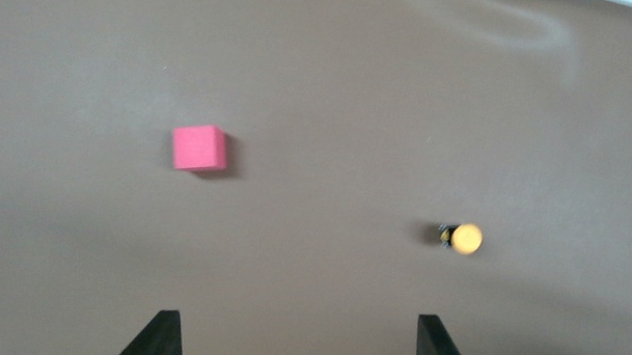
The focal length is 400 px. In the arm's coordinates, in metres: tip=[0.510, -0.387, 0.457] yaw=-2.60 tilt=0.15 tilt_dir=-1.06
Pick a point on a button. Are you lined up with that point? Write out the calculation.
Button: pixel (466, 239)
Spot straight below the gripper: (318, 242)
Gap right in the image ≈ 0.194 m
Gap up in the image ≈ 0.008 m
Image right, in the arm's axes = (cos(yaw), sin(yaw)) = (cos(-2.60), sin(-2.60)) = (-0.857, -0.516)
Image up, in the arm's axes = (-sin(yaw), cos(yaw)) = (0.516, -0.857)
Move = gap right · image right + gap up · image up = 0.194 · (-0.857, -0.516) + 0.008 · (0.516, -0.857) = (-0.162, -0.107) m
New position = tip + move = (0.510, -0.387) + (-0.162, -0.107) = (0.348, -0.494) m
Length of the move = √((-0.162)² + (-0.107)²) = 0.194 m
Lined up (within 0.02 m)? 0.194 ≥ 0.02, so no
